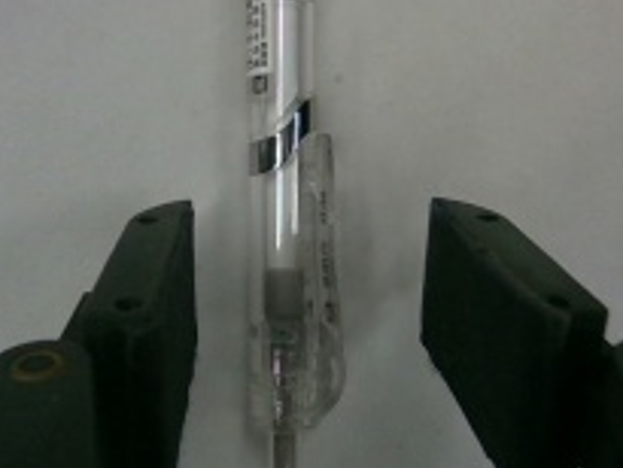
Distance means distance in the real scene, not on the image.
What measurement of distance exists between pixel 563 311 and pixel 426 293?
35 mm

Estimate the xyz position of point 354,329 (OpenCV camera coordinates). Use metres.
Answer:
(0.007, 0.017, 0.120)

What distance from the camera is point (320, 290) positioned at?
0.114 meters

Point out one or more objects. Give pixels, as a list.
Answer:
- clear pen (287,220)

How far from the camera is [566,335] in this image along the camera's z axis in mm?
71

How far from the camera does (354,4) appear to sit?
0.387 ft

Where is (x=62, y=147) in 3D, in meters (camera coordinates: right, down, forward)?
(-0.044, -0.015, 0.112)

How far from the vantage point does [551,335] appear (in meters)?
0.071

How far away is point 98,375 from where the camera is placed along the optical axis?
66 mm

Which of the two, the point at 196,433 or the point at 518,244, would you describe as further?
the point at 196,433

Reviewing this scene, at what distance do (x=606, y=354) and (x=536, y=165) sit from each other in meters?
0.058

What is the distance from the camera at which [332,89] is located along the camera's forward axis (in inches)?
4.65

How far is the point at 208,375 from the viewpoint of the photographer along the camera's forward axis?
117 millimetres

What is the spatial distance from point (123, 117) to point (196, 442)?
59 mm

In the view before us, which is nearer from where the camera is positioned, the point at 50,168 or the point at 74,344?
the point at 74,344

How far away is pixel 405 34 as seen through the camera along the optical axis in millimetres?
119

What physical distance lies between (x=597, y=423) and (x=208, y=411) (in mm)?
67
